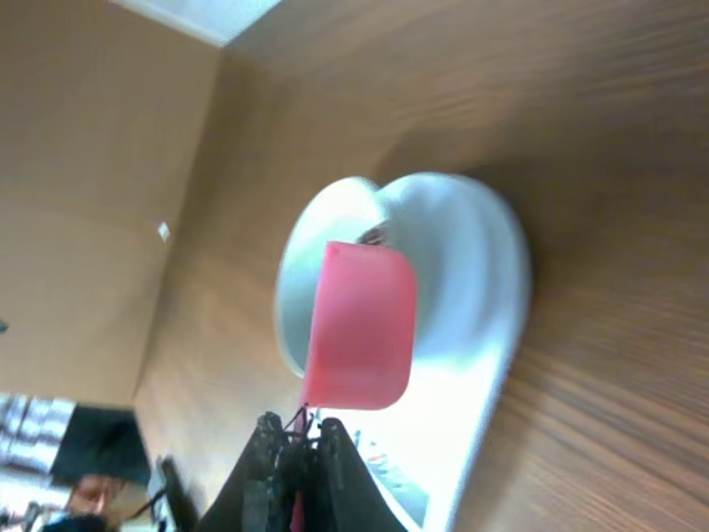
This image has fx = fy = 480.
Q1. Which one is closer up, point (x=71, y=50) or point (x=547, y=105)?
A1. point (x=547, y=105)

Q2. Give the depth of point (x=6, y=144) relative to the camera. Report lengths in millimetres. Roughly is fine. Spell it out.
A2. eight hundred forty-three millimetres

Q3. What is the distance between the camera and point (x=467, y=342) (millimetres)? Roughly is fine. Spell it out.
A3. two hundred fifty-eight millimetres

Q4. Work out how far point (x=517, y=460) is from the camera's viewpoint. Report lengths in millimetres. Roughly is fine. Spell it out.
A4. two hundred fifty-six millimetres

